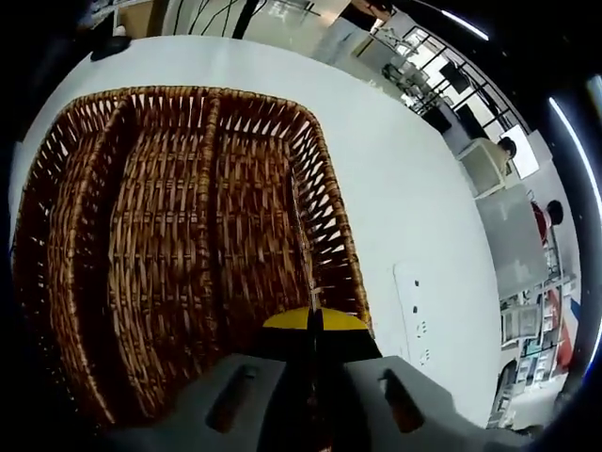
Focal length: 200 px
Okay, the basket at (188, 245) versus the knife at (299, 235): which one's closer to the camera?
The basket
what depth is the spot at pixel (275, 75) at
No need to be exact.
25 centimetres
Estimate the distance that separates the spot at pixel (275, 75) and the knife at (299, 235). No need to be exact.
26 centimetres
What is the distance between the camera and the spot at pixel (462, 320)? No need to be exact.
26 centimetres
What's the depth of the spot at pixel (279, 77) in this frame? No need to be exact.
25 centimetres
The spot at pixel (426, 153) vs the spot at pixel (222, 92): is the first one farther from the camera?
Yes
